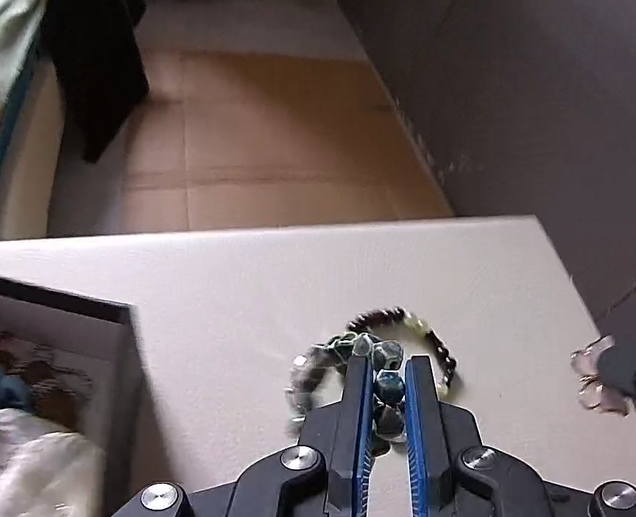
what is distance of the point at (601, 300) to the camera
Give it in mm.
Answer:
The camera is 620 mm from the point at (601, 300).
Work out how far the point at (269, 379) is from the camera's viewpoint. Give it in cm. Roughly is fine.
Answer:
Roughly 21 cm from the viewpoint.
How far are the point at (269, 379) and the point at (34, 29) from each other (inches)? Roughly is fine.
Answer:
20 in or so.
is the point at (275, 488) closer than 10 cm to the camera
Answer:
yes
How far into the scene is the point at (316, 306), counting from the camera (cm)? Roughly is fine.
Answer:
Approximately 24 cm.
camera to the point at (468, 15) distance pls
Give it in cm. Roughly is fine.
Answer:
That's 85 cm.
